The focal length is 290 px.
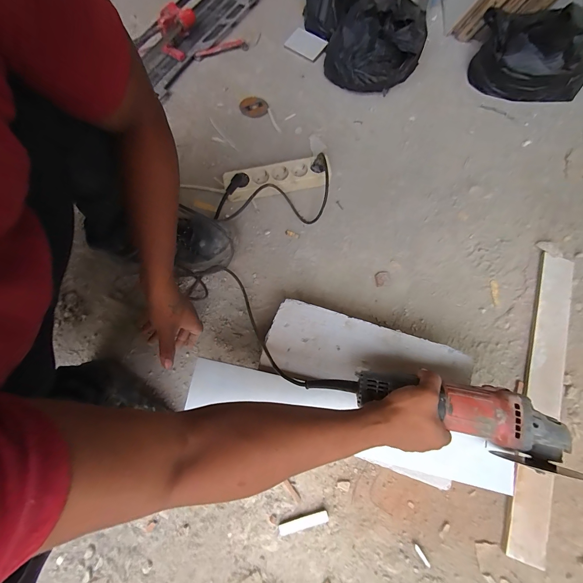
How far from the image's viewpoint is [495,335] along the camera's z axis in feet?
1.860

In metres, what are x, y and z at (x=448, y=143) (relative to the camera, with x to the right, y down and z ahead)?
(0.379, -0.357, 0.693)

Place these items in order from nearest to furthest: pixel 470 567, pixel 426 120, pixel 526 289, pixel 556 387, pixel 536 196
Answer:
pixel 470 567 < pixel 556 387 < pixel 526 289 < pixel 536 196 < pixel 426 120

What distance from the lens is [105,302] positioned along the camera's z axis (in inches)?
24.37

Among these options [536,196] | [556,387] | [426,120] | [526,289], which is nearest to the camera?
[556,387]

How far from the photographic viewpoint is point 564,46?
25.01 inches

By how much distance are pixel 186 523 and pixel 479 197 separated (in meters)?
0.879

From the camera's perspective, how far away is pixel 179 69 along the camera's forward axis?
0.857m

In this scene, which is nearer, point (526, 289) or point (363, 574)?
point (363, 574)

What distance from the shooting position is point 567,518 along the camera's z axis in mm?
480

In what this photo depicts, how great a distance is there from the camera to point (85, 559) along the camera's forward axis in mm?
480

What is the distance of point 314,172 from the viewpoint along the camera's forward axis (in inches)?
25.96

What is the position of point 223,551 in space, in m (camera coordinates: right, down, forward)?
(-0.113, 0.432, 0.478)

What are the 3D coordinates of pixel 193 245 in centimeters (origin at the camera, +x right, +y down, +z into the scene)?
(-19.5, -9.1, 57.0)

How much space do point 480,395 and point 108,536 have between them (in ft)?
2.065

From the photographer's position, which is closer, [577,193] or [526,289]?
[526,289]

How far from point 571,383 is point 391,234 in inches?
17.22

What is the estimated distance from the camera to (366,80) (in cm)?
72.7

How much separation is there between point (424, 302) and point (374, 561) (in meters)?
0.456

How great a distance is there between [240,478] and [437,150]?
2.520 feet

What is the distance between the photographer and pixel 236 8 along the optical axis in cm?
91.5

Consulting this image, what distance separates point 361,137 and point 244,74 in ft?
1.319
